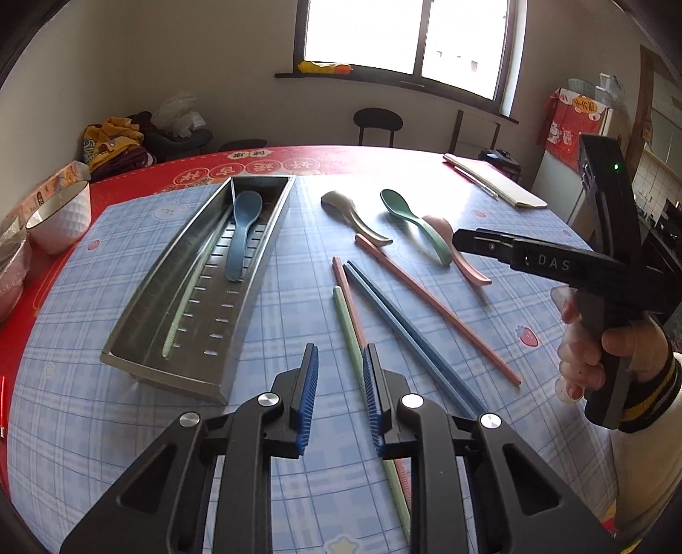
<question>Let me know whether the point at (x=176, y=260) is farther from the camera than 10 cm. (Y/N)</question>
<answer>Y.</answer>
